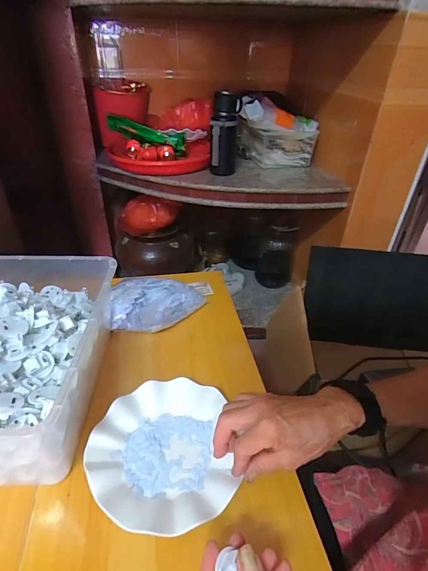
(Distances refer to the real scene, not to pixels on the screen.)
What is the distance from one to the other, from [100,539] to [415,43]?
106.5cm

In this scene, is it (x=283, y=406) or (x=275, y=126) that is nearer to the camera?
(x=283, y=406)

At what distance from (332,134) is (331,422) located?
1.02 metres

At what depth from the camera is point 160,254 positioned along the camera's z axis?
48.95 inches

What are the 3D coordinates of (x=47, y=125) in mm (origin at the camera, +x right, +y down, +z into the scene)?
(-515, -495, 1035)

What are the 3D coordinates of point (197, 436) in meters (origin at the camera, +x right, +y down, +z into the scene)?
(-0.021, 0.193, 0.427)

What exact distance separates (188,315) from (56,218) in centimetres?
90.5

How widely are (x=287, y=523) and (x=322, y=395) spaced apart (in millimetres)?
138

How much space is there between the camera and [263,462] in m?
0.36

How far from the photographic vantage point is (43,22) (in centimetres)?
86.7

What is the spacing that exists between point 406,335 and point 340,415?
1.863 ft

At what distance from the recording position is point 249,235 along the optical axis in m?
1.44

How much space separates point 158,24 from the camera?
1.13m

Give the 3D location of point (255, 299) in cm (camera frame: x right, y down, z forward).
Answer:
(17.4, 5.7, 140.3)

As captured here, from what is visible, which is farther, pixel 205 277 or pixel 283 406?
pixel 205 277

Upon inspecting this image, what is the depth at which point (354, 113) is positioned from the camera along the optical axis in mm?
1048

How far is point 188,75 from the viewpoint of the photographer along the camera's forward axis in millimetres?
1258

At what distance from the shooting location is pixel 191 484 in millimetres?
382

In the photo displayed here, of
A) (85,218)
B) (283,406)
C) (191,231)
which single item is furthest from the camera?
(191,231)

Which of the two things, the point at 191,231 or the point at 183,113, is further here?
the point at 191,231

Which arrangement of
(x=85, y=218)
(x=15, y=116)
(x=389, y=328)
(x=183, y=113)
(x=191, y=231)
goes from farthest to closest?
(x=191, y=231) → (x=85, y=218) → (x=183, y=113) → (x=15, y=116) → (x=389, y=328)

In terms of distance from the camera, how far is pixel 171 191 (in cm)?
102.0

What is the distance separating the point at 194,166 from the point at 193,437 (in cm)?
82.2
